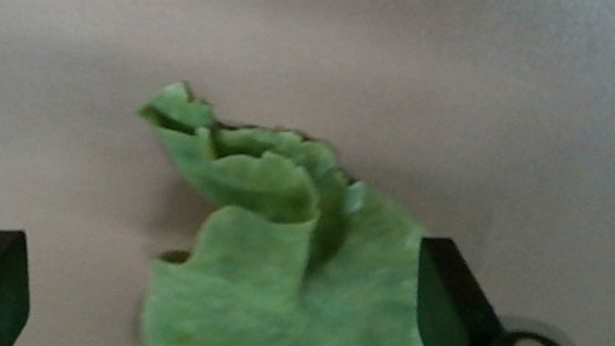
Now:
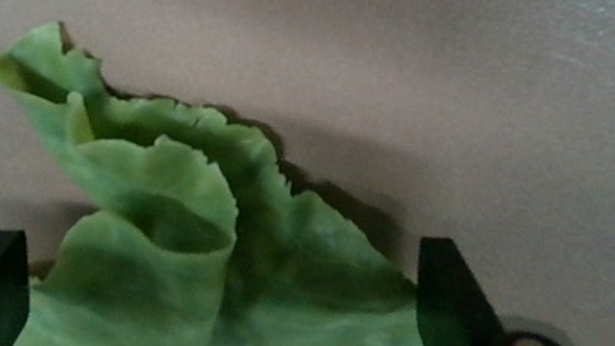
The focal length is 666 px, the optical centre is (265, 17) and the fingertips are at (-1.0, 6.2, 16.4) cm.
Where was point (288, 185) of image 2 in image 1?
[346, 179]
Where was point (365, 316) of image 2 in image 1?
[404, 264]
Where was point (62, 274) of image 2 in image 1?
[200, 255]
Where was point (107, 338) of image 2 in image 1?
[224, 298]
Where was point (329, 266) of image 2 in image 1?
[378, 231]
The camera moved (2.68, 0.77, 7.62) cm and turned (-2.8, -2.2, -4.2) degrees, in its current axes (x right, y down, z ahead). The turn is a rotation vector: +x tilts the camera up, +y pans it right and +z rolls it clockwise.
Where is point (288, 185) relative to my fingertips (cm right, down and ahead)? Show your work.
Same point in image 1: (346, 179)
Lens distortion: small
Corrected for the turn = (346, 179) rotated by (2.8, 2.2, 4.2) degrees = (360, 152)
Shift in x = 360 - 288 = 72 px
Pixels from centre = 360 - 265 = 95 px
Depth = (focal length * move right - pixels from centre * move ahead) / shift = (666 * 2.68 - 95 * 7.62) / 72 = (1784.88 - 723.9) / 72 = 1060.98 / 72 = 14.7 cm
Right of the camera = (x - centre x) * depth / focal length = (288 - 265) * 14.7 / 666 = 0.5 cm
Down from the camera = (y - centre y) * depth / focal length = (185 - 17) * 14.7 / 666 = 3.7 cm
Offset = (right, down, depth) - fingertips = (0.5, 3.7, 14.7) - (-1.0, 6.2, 16.4) = (1.5, -2.5, -1.7) cm
Between the fingers? no
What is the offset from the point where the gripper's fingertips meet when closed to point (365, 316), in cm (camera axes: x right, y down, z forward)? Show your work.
Same point in image 1: (404, 264)
Lens distortion: small
Corrected for the turn = (404, 264) rotated by (2.8, 2.2, 4.2) degrees = (411, 240)
Shift in y = 240 - 316 = -76 px
Pixels from centre = 240 - 17 = 223 px
Depth = (focal length * move down - pixels from centre * move ahead) / shift = (666 * 0.77 - 223 * 7.62) / (-76) = (512.82 - 1699.26) / (-76) = -1186.44 / (-76) = 15.6 cm
Right of the camera = (x - centre x) * depth / focal length = (365 - 265) * 15.6 / 666 = 2.3 cm
Down from the camera = (y - centre y) * depth / focal length = (316 - 17) * 15.6 / 666 = 7.0 cm
Offset = (right, down, depth) - fingertips = (2.3, 7.0, 15.6) - (-1.0, 6.2, 16.4) = (3.3, 0.8, -0.8) cm
Between the fingers? maybe
